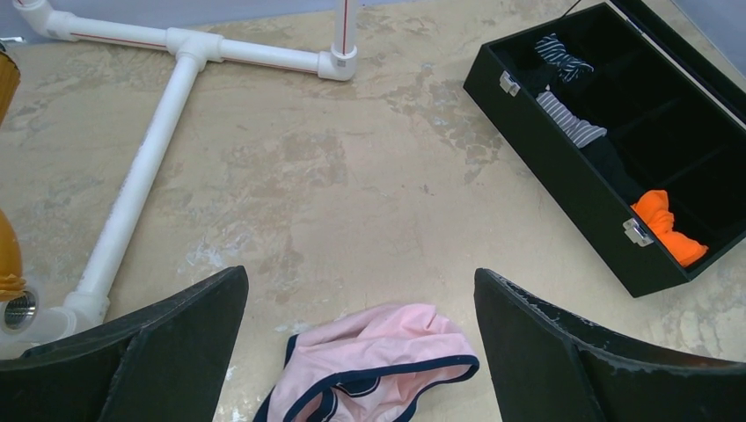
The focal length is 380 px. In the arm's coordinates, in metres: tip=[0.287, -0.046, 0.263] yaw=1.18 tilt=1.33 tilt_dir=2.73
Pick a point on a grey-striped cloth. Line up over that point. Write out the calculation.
Grey-striped cloth: at (581, 131)
Going straight down, the gripper lands at: (341, 349)
Offset right in the image ≈ 0.279 m
Offset up in the image ≈ 0.259 m
Image right, in the arm's axes = (cos(yaw), sin(yaw)) = (cos(1.18), sin(1.18)) = (0.381, 0.925)
Image up, in the arm's axes = (-sin(yaw), cos(yaw)) = (-0.925, 0.381)
Move = offset right × image right + offset up × image up = 0.279 × (0.381, 0.925) + 0.259 × (-0.925, 0.381) = (-0.133, 0.357) m
New position = tip + move = (0.287, -0.046) + (-0.133, 0.357) = (0.154, 0.311) m
Distance to move = √((-0.133)² + 0.357²) = 0.381 m
Lined up to begin with (within 0.02 m)? 0.381 ≥ 0.02, so no
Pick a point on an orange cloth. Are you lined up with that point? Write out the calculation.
Orange cloth: at (684, 248)
Going straight down, the gripper lands at: (341, 349)
Offset right in the image ≈ 0.369 m
Offset up in the image ≈ 0.113 m
Image right, in the arm's axes = (cos(yaw), sin(yaw)) = (cos(1.18), sin(1.18)) = (0.381, 0.925)
Image up, in the arm's axes = (-sin(yaw), cos(yaw)) = (-0.925, 0.381)
Move = offset right × image right + offset up × image up = 0.369 × (0.381, 0.925) + 0.113 × (-0.925, 0.381) = (0.036, 0.384) m
New position = tip + move = (0.287, -0.046) + (0.036, 0.384) = (0.323, 0.338) m
Distance to move = √(0.036² + 0.384²) = 0.386 m
Lined up (within 0.02 m)? 0.386 ≥ 0.02, so no
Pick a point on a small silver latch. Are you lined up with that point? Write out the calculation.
Small silver latch: at (635, 233)
Going straight down, the gripper lands at: (341, 349)
Offset right in the image ≈ 0.303 m
Offset up in the image ≈ 0.121 m
Image right, in the arm's axes = (cos(yaw), sin(yaw)) = (cos(1.18), sin(1.18)) = (0.381, 0.925)
Image up, in the arm's axes = (-sin(yaw), cos(yaw)) = (-0.925, 0.381)
Move = offset right × image right + offset up × image up = 0.303 × (0.381, 0.925) + 0.121 × (-0.925, 0.381) = (0.004, 0.326) m
New position = tip + move = (0.287, -0.046) + (0.004, 0.326) = (0.291, 0.280) m
Distance to move = √(0.004² + 0.326²) = 0.326 m
Lined up (within 0.02 m)? 0.326 ≥ 0.02, so no
